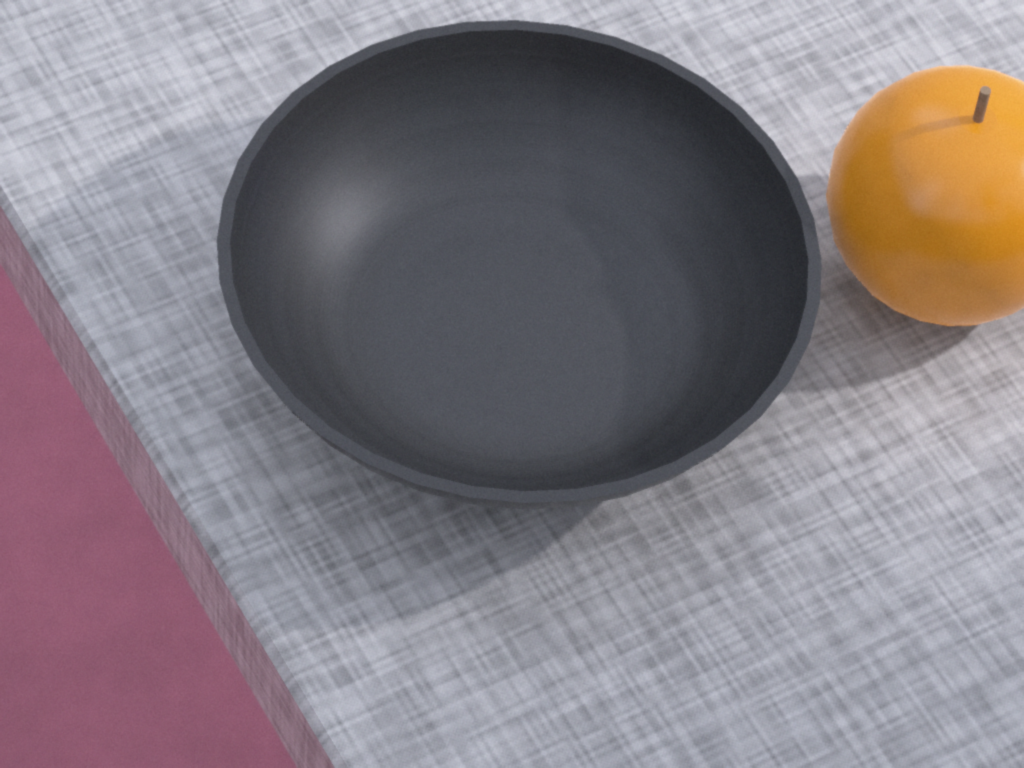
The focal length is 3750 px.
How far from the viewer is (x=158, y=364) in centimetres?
86.1

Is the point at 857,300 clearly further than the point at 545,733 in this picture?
Yes

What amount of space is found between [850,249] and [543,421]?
81 mm

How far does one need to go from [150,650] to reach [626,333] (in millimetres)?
801

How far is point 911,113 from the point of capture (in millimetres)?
850

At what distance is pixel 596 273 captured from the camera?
87.9cm

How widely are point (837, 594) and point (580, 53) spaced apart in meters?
0.145

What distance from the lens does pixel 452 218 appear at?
886mm

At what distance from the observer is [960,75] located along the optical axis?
858mm

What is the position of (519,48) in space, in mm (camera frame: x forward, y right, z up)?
(885, 2, 79)

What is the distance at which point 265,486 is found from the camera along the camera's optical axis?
0.843 metres

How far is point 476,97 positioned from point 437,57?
0.56 inches

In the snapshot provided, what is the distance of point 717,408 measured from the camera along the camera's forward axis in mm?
844

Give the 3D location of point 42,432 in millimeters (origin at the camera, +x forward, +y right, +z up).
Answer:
(1701, -213, -22)

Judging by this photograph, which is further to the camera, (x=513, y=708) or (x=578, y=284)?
(x=578, y=284)

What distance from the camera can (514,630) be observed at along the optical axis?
2.708 ft

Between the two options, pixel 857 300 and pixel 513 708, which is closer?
pixel 513 708

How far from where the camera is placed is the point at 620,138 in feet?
2.912

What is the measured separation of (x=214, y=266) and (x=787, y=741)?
179 millimetres

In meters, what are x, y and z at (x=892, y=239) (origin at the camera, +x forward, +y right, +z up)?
(0.847, 0.086, 0.033)

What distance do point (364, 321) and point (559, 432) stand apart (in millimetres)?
54
